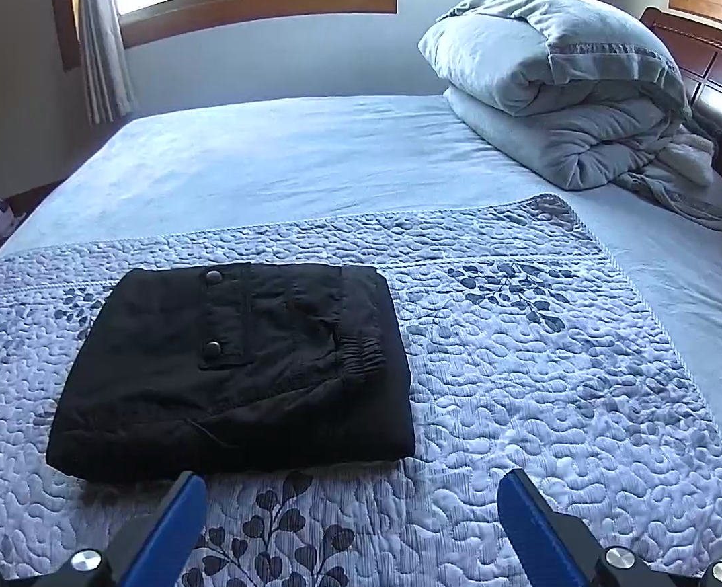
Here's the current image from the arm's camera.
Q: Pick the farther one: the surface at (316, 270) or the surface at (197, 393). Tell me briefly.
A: The surface at (316, 270), by depth.
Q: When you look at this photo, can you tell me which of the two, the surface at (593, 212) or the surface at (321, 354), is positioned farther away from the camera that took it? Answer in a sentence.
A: The surface at (593, 212), it's more distant.
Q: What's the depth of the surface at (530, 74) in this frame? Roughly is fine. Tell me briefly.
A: 0.77 metres.
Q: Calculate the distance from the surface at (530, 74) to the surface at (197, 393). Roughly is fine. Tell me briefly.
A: About 0.89 metres.
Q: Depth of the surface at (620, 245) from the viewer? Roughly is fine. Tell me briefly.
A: 0.64 metres.
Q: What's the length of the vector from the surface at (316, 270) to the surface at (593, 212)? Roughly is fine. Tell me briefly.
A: Close to 0.63 metres.
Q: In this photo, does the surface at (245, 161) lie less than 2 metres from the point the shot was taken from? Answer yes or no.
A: Yes
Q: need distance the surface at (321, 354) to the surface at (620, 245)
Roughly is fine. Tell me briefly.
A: Estimated: 0.60 metres.
